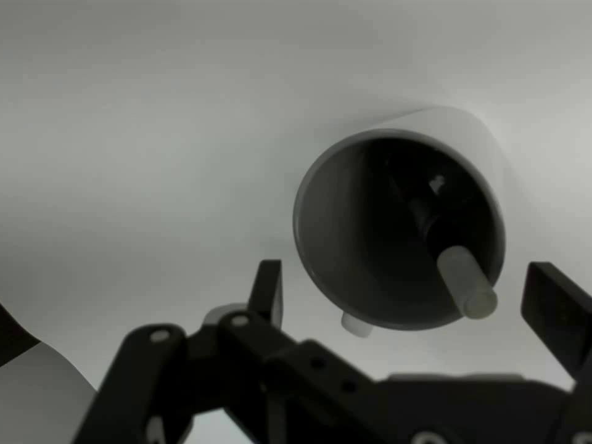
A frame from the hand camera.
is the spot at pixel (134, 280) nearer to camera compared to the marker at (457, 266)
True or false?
false
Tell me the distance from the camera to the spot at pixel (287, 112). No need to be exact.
32 cm
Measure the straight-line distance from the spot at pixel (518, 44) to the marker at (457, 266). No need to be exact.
15 cm
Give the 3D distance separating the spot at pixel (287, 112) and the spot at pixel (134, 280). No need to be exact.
25 cm
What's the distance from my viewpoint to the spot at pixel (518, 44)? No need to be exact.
25 cm
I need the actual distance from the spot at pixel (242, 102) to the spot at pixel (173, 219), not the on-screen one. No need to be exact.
13 cm
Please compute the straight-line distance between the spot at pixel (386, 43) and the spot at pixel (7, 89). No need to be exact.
36 cm
